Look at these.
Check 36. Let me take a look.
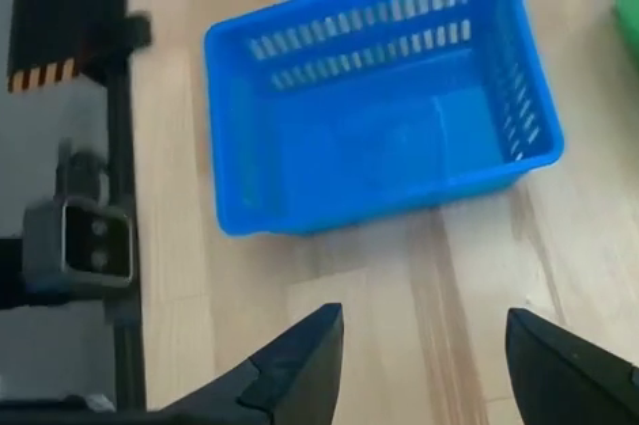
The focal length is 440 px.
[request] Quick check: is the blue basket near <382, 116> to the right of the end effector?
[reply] No.
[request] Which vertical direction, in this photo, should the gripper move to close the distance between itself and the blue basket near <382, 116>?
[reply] Up.
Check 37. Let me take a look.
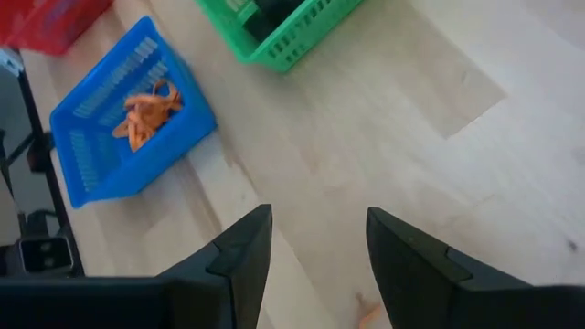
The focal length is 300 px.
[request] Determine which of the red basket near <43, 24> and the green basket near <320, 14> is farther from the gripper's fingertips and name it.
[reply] The red basket.
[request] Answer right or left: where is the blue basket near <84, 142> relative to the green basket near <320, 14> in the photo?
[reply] Left.
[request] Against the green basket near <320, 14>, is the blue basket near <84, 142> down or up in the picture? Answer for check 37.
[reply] Down.
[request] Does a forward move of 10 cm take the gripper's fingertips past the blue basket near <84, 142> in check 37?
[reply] No.
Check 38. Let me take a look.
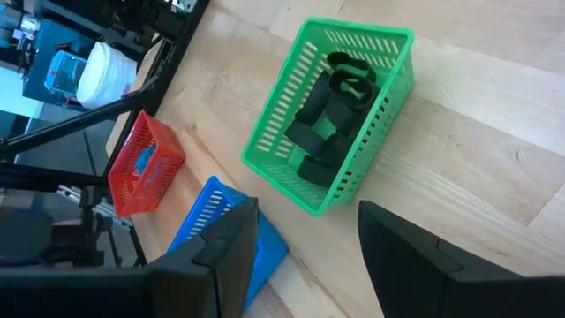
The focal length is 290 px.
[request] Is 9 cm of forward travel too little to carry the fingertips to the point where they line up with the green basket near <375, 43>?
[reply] Yes.
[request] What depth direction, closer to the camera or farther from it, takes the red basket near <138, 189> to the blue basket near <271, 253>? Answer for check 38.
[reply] Closer.
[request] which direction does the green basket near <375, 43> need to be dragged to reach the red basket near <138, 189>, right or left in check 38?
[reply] Left.
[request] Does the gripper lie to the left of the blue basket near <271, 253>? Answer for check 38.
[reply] No.
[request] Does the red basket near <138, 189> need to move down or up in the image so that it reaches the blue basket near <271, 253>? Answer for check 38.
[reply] Down.
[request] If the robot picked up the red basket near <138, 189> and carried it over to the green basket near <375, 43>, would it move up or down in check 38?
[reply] Up.
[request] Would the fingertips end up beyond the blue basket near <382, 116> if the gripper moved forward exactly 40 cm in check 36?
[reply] Yes.
